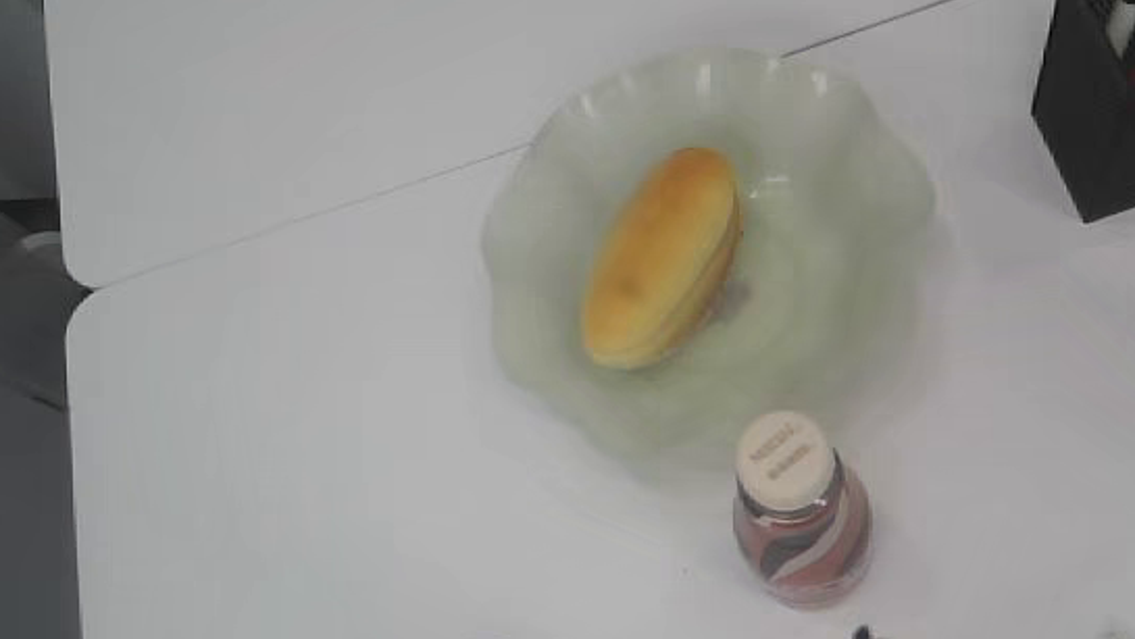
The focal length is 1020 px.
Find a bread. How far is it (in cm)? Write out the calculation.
Position in the image: (667, 252)
Opposite edges: (610, 367), (717, 153)
Size in pixels = √((717 − 610)² + (367 − 153)²) = 239 px
Real size ≈ 11.8 cm
Depth = focal length × real size / size in pixels = 1020 × 11.8 / 239 = 50.4 cm
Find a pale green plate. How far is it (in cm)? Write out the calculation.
Position in the image: (834, 190)
Opposite edges: (589, 434), (817, 68)
Size in pixels = √((817 − 589)² + (434 − 68)²) = 431 px
Real size ≈ 21.4 cm
Depth = focal length × real size / size in pixels = 1020 × 21.4 / 431 = 50.6 cm
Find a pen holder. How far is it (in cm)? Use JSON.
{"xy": [1133, 132], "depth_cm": 44.2}
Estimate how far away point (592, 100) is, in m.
0.52
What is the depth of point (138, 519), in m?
0.57
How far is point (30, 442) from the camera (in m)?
1.11
